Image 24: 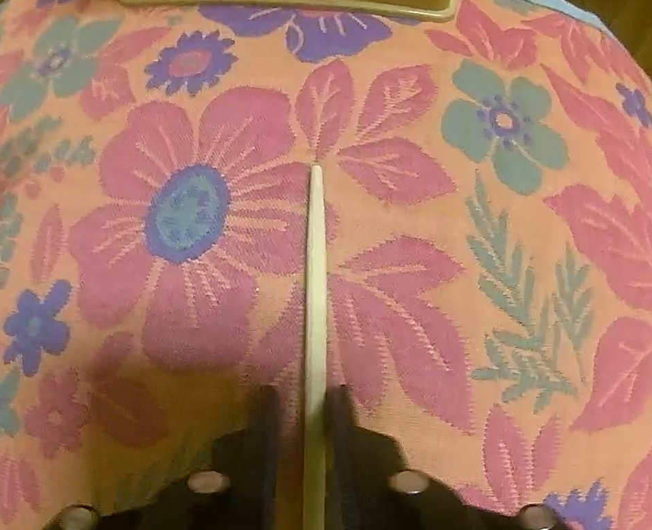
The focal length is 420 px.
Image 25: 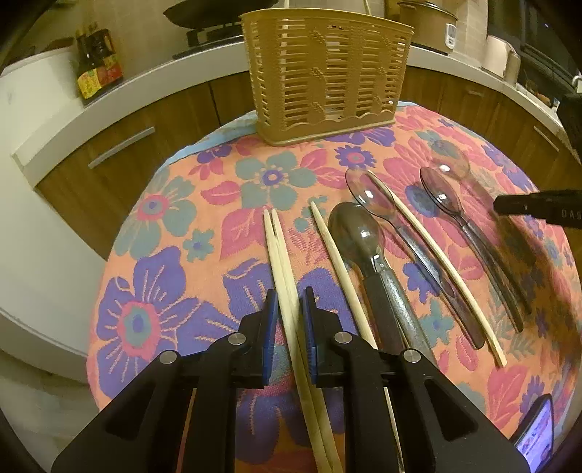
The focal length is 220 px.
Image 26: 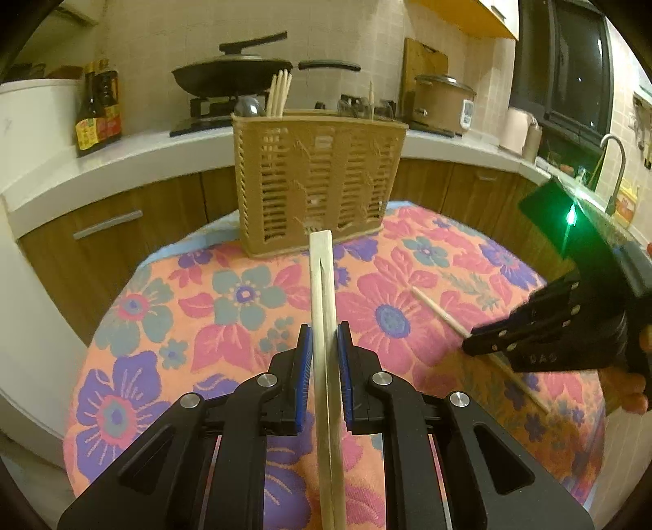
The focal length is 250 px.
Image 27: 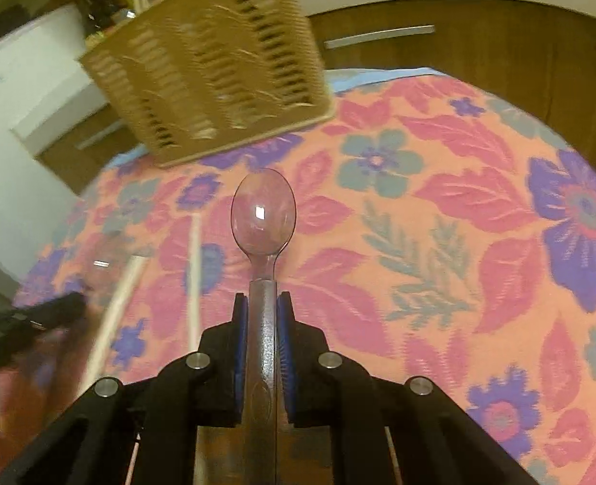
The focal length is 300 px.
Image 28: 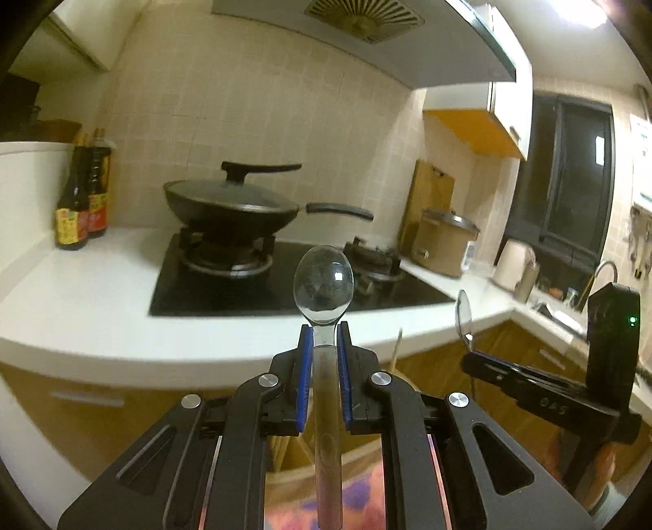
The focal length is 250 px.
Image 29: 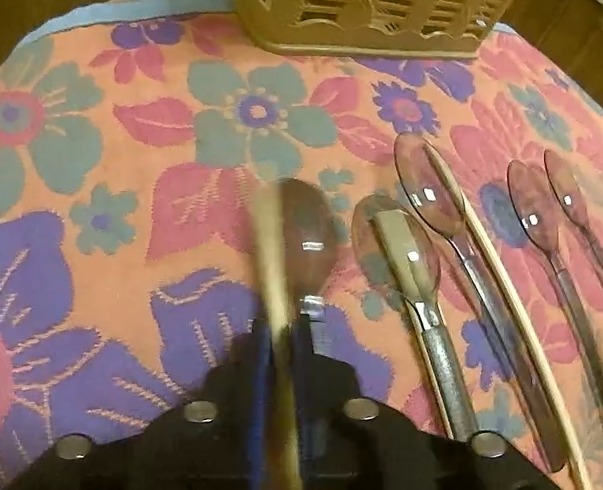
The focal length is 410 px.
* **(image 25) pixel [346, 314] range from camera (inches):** 4.8
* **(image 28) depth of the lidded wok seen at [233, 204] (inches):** 15.3
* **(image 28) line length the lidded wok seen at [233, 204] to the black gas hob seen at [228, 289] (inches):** 5.8
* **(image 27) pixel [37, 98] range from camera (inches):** 16.7
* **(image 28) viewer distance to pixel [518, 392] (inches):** 4.6
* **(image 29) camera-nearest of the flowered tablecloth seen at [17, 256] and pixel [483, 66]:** flowered tablecloth seen at [17, 256]
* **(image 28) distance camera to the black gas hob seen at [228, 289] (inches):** 16.4
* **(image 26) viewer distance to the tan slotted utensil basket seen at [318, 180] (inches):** 9.2
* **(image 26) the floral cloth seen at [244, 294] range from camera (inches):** 8.7
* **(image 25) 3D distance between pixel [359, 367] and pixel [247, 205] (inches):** 5.7
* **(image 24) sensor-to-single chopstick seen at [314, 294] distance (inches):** 5.3
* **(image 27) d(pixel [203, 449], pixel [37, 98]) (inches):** 30.5
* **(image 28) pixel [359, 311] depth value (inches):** 18.5
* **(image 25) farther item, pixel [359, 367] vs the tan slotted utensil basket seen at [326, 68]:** tan slotted utensil basket seen at [326, 68]
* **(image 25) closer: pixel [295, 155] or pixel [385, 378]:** pixel [385, 378]
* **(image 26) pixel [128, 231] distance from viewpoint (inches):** 12.3
